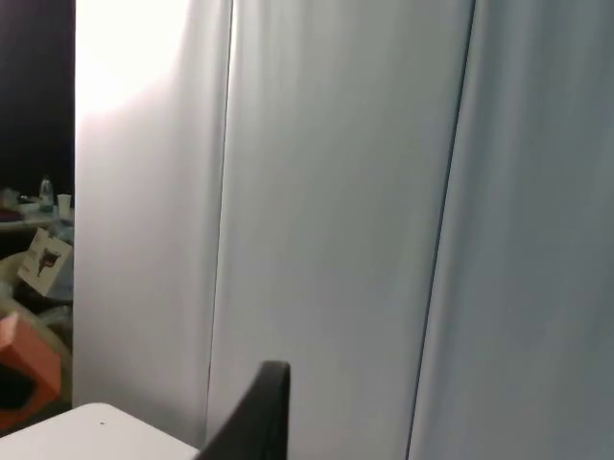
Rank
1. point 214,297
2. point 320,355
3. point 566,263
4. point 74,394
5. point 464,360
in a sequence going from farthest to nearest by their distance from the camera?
point 74,394
point 214,297
point 320,355
point 464,360
point 566,263

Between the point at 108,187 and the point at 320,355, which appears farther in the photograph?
the point at 108,187

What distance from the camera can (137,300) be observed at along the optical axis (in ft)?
3.787

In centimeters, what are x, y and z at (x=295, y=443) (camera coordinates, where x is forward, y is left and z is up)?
(96.7, 1.8, -32.4)

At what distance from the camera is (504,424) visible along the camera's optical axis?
29.46 inches

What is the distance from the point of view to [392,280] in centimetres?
80.6

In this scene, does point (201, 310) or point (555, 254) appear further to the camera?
point (201, 310)

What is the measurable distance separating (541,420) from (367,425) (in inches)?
9.99

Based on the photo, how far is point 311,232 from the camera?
87.6cm

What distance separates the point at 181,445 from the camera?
1.031 m

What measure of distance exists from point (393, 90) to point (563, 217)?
10.33 inches

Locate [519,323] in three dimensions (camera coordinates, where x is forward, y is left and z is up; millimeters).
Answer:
(715, -259, -93)

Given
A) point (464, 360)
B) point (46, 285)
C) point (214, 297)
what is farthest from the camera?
point (46, 285)

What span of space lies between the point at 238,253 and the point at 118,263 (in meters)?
0.326

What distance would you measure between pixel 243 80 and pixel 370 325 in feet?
1.390

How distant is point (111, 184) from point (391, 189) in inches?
24.10

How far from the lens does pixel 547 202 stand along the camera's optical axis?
2.208 feet

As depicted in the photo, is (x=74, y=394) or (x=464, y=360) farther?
(x=74, y=394)

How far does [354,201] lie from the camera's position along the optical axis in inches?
32.33

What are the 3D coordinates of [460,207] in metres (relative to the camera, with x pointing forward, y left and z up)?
(0.733, -0.193, 0.049)

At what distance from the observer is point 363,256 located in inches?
32.58

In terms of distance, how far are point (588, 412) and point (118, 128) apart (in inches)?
35.47

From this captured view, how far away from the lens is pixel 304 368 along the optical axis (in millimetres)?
929
